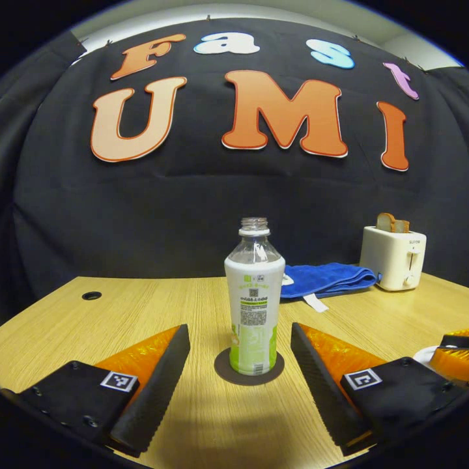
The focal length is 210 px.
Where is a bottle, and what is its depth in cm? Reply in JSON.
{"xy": [253, 264], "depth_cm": 17.7}
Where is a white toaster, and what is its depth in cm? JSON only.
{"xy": [392, 249], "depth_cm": 40.2}
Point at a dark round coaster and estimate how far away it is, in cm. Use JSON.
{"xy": [230, 375], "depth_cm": 20.4}
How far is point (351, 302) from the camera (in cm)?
39.3
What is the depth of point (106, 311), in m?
0.351
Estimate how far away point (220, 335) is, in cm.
30.4
